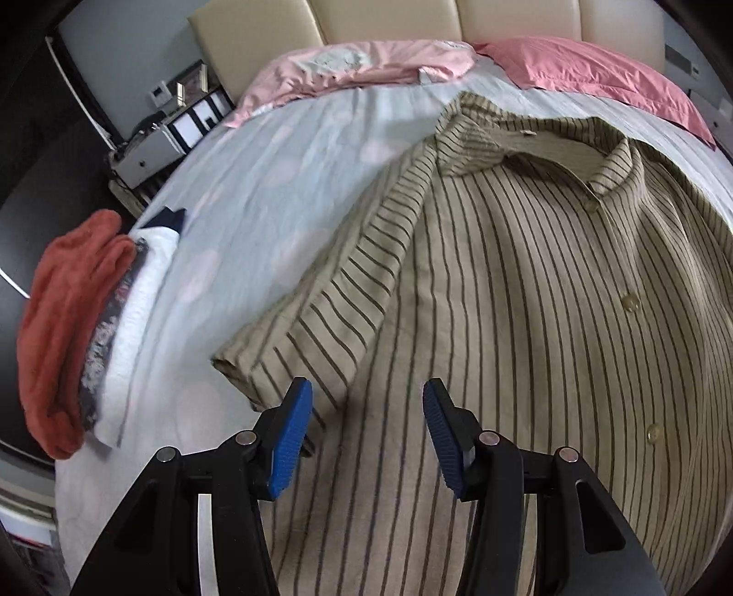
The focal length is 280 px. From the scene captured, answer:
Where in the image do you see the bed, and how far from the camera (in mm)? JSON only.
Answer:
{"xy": [275, 192], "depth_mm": 334}

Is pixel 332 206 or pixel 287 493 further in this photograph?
pixel 332 206

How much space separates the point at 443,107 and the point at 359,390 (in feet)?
1.475

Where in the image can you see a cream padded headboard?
(389, 23)

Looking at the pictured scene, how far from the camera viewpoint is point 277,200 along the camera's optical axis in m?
0.322

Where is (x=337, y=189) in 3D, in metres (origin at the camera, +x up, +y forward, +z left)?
(0.139, 0.296, 0.033)

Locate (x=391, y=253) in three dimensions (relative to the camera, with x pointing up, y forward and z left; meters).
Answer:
(0.044, 0.209, -0.019)

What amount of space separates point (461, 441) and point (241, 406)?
17.4 cm

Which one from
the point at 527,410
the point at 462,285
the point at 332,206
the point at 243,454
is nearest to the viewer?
the point at 243,454

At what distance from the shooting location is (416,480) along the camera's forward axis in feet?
0.450

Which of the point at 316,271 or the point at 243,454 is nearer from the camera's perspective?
the point at 243,454

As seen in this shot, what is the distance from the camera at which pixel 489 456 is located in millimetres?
66

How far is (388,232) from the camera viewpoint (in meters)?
0.220

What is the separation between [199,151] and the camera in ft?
1.960

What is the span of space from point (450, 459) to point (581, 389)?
12.4cm

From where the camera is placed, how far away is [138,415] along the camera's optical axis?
0.214 metres

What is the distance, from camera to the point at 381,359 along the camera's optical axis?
7.12 inches

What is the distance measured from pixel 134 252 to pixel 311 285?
0.985ft

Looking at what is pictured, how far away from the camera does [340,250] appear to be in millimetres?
221
